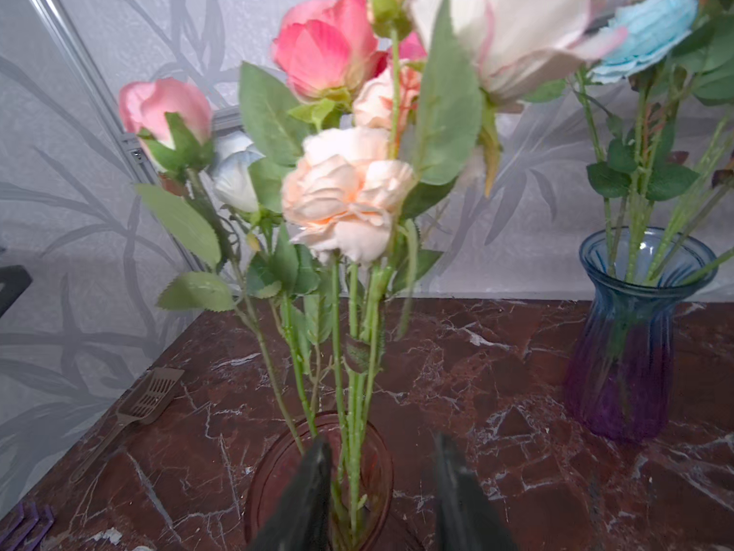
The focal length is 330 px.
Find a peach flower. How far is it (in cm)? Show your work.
Location: (346, 189)
Endpoints: (295, 169), (397, 215)
Apparent size = √((397 - 295)² + (215 - 169)²) = 112 px
Real size ≈ 5.2 cm
Depth = focal length · real size / apparent size = 330 · 5.2 / 112 = 15.3 cm
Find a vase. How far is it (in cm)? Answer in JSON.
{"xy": [619, 372], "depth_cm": 34.6}
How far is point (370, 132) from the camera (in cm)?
15.3
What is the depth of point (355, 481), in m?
0.22
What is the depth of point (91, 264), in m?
0.67
